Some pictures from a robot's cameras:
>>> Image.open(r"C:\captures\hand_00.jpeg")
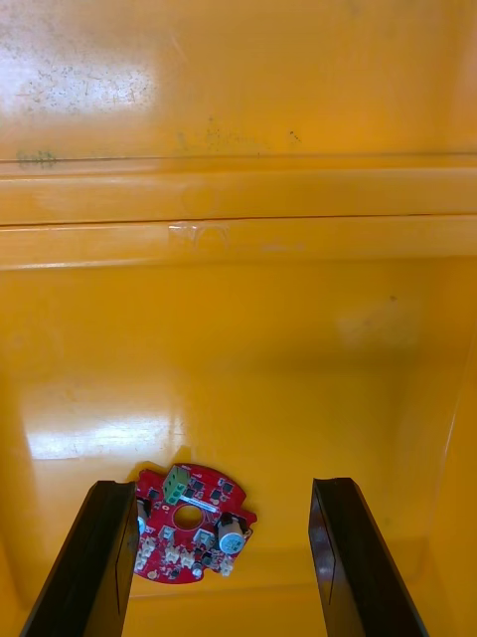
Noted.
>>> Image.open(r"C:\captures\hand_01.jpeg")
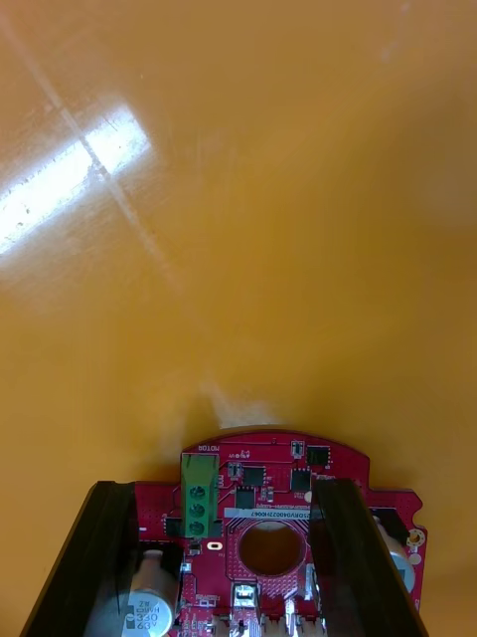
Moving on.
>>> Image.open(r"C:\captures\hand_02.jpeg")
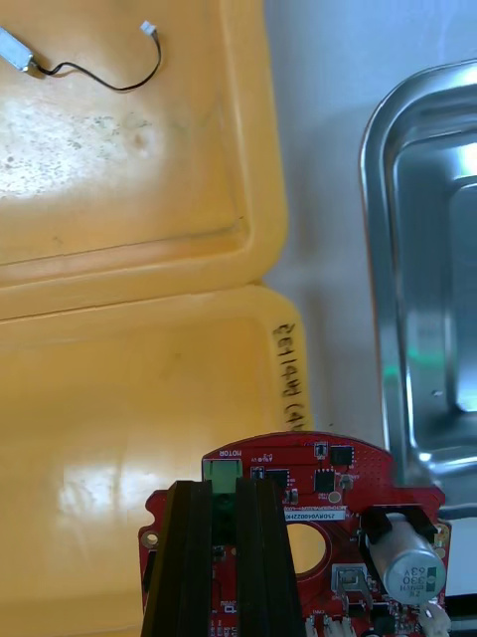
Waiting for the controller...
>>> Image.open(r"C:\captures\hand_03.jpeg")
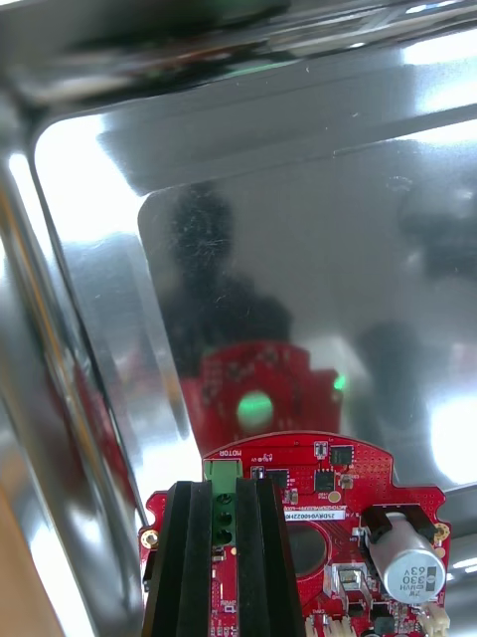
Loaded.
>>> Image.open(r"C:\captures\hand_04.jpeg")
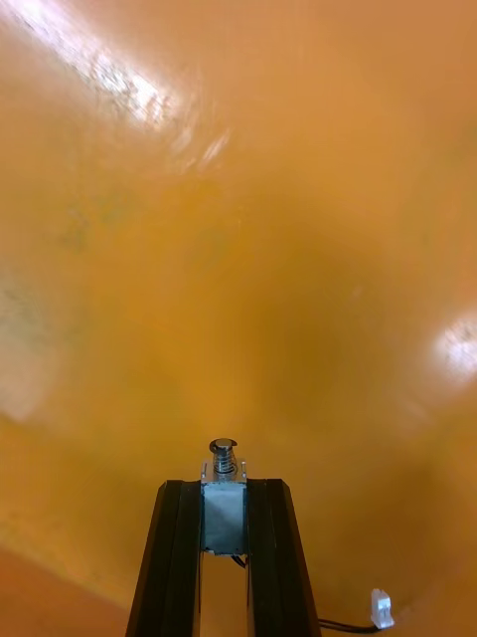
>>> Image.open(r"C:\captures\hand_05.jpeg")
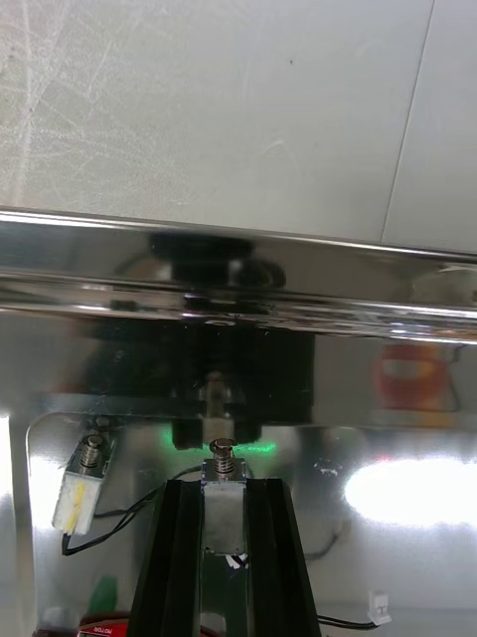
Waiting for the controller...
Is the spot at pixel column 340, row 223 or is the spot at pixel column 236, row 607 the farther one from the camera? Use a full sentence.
Of the spot at pixel column 340, row 223 and the spot at pixel column 236, row 607, the camera is farther from the spot at pixel column 236, row 607.
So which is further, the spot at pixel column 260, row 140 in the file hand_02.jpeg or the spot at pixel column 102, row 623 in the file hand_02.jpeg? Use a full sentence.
Between the spot at pixel column 260, row 140 in the file hand_02.jpeg and the spot at pixel column 102, row 623 in the file hand_02.jpeg, the greater distance from the camera belongs to the spot at pixel column 102, row 623 in the file hand_02.jpeg.
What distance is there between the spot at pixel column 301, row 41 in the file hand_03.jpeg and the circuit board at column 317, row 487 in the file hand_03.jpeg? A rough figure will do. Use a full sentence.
In the real scene, the spot at pixel column 301, row 41 in the file hand_03.jpeg and the circuit board at column 317, row 487 in the file hand_03.jpeg are separated by 14 centimeters, point to point.
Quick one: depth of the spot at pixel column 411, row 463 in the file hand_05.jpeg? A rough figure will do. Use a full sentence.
In camera coordinates, the spot at pixel column 411, row 463 in the file hand_05.jpeg has a depth of 13 centimeters.
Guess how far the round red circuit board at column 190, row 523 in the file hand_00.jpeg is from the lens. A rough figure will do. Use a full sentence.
The camera depth at the round red circuit board at column 190, row 523 in the file hand_00.jpeg is 26 centimeters.
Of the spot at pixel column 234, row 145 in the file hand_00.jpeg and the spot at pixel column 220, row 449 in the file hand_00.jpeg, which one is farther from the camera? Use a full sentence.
Out of the spot at pixel column 220, row 449 in the file hand_00.jpeg and the spot at pixel column 234, row 145 in the file hand_00.jpeg, the one further from the camera is the spot at pixel column 220, row 449 in the file hand_00.jpeg.
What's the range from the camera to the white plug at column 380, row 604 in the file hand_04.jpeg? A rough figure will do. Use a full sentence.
Seen from the camera, the white plug at column 380, row 604 in the file hand_04.jpeg lies at a depth of 16 centimeters.
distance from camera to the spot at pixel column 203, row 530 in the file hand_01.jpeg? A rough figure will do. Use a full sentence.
Measured from the camera, the spot at pixel column 203, row 530 in the file hand_01.jpeg is 10 centimeters away.
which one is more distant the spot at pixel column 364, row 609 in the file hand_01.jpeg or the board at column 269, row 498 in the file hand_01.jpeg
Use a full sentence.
Given the spot at pixel column 364, row 609 in the file hand_01.jpeg and the board at column 269, row 498 in the file hand_01.jpeg, the farther one from the lens is the board at column 269, row 498 in the file hand_01.jpeg.
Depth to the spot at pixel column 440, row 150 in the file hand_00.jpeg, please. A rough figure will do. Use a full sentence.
The spot at pixel column 440, row 150 in the file hand_00.jpeg has a depth from the camera of 19 centimeters.
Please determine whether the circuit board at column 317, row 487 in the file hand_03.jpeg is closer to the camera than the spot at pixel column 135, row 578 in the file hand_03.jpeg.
yes
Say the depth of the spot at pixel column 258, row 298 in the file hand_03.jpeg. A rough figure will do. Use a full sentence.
The distance between the camera and the spot at pixel column 258, row 298 in the file hand_03.jpeg comes out to 14 centimeters.
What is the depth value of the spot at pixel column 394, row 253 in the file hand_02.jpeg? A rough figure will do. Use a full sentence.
The z-distance from the camera to the spot at pixel column 394, row 253 in the file hand_02.jpeg is 23 centimeters.
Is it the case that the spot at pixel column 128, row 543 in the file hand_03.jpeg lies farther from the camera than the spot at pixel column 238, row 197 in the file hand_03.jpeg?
yes
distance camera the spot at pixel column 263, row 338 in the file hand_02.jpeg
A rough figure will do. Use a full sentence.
The range from the camera to the spot at pixel column 263, row 338 in the file hand_02.jpeg is 18 centimeters.
